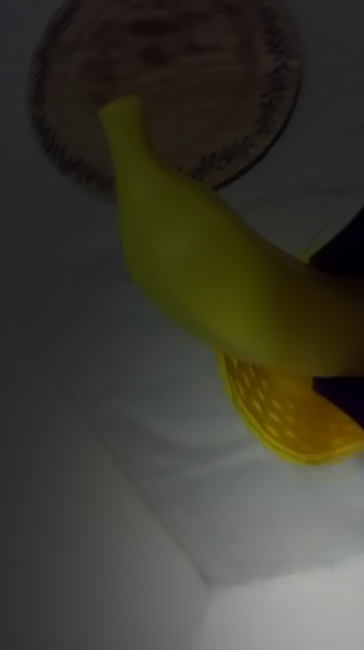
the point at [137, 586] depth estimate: 481 mm.
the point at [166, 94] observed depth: 413 mm.
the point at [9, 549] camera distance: 364 mm.
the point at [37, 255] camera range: 511 mm.
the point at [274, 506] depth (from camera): 540 mm.
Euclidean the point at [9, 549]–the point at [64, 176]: 432 mm.
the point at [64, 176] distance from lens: 472 mm.
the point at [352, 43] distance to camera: 345 mm.
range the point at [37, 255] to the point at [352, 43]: 458 mm.
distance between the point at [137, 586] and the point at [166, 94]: 616 mm.
